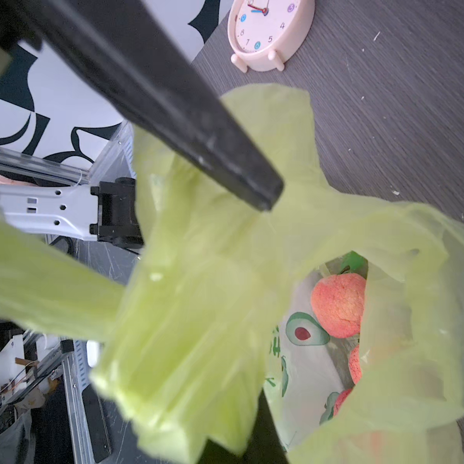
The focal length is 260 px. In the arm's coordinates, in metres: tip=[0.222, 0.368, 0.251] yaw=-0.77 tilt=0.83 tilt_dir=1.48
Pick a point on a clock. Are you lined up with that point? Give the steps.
Clock: pixel (268, 24)
Where the gripper would land if lowered vertically: (359, 320)
Error right in the image ~ -0.101 m
Error up in the image ~ 0.353 m
Image right, in the arm's axes = (cos(yaw), sin(yaw)) = (cos(-0.77), sin(-0.77)) = (0.718, -0.696)
Image up, in the arm's axes = (-sin(yaw), cos(yaw)) = (0.696, 0.718)
Move = error right * image right + error up * image up = -0.101 * (0.718, -0.696) + 0.353 * (0.696, 0.718) = (0.173, 0.324) m
Target = tip + move = (0.222, 0.368) + (0.173, 0.324) = (0.395, 0.692) m
Distance to move = sqrt(0.173**2 + 0.324**2) = 0.367 m
Lined up (within 0.02 m)? 0.367 >= 0.02, so no
